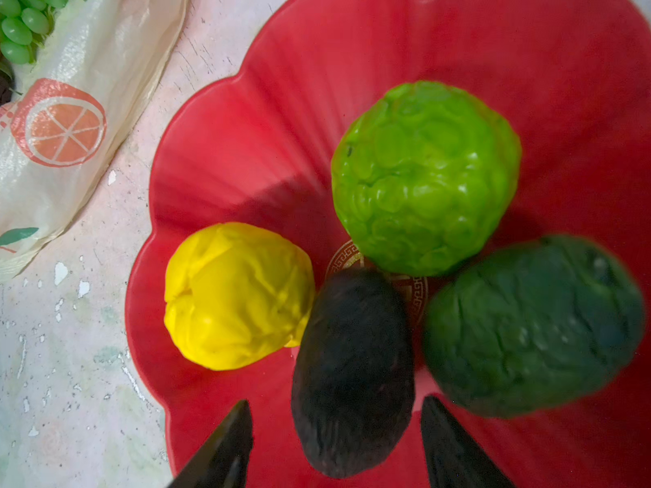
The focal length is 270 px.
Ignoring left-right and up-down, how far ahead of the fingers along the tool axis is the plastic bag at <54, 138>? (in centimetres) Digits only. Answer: 13.5
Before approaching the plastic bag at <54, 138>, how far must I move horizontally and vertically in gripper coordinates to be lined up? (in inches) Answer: 7.5 left, then 2.7 up
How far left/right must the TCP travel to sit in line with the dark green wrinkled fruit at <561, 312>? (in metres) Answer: 0.066 right
